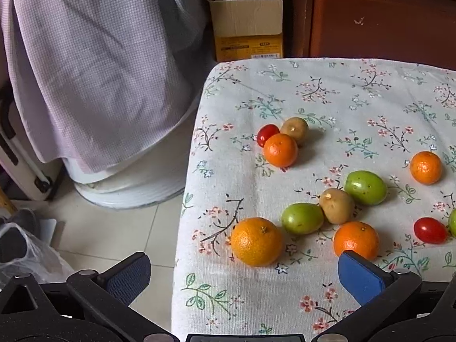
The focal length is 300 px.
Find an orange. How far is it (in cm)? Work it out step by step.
Pixel: (255, 239)
Opposite edges: (230, 241), (283, 241)
Span in pixels = 283 − 230 = 53 px
Physical span ≈ 3.6 cm
Depth = focal length × physical span / span in pixels = 300 × 3.6 / 53 = 20.4 cm
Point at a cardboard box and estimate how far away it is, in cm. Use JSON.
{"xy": [246, 27], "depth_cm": 47.4}
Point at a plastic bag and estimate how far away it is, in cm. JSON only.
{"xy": [41, 260], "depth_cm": 40.1}
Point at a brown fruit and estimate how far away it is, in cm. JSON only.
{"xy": [337, 203], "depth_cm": 21.0}
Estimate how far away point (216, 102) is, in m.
0.328
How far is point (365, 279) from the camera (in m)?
0.107
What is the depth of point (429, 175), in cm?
23.4
